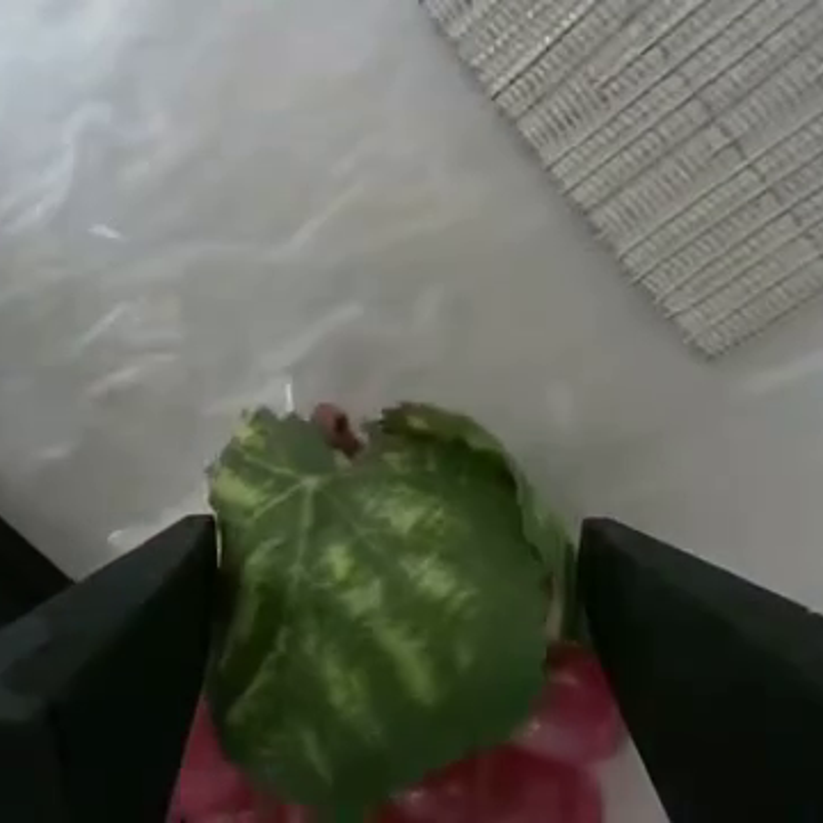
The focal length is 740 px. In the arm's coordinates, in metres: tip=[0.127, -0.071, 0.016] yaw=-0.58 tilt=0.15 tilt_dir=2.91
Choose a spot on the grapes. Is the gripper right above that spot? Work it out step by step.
Grapes: pixel (382, 606)
Spot straight below the gripper: (401, 547)
Offset right in the image: about -0.001 m
Offset up in the image: about 0.000 m
Image right, in the arm's axes = (cos(yaw), sin(yaw)) = (cos(-0.58), sin(-0.58)) = (0.836, -0.548)
Image up, in the arm's axes = (-sin(yaw), cos(yaw)) = (0.548, 0.836)
Move = offset right * image right + offset up * image up = -0.001 * (0.836, -0.548) + 0.000 * (0.548, 0.836) = (-0.001, 0.001) m
New position = tip + move = (0.127, -0.071) + (-0.001, 0.001) = (0.126, -0.070) m
Length of the move = sqrt((-0.001)^2 + 0.001^2) = 0.001 m
Lined up (within 0.02 m)? 0.001 < 0.02, so yes
